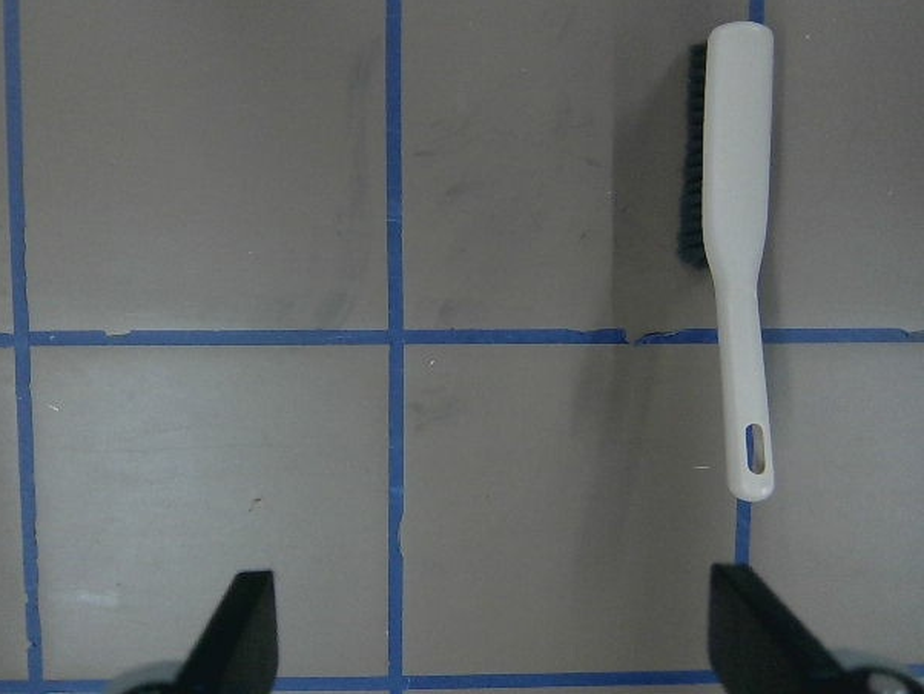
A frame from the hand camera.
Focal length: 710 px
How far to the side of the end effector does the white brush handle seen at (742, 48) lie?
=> Estimate: 7in to the right.
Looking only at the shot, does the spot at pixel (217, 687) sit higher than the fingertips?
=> No.
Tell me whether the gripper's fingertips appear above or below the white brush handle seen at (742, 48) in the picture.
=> In the picture, the gripper's fingertips are below the white brush handle seen at (742, 48).
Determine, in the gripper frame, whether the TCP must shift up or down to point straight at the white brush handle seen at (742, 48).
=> It's up.
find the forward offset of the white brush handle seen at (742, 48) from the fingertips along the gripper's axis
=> Approx. 11in.
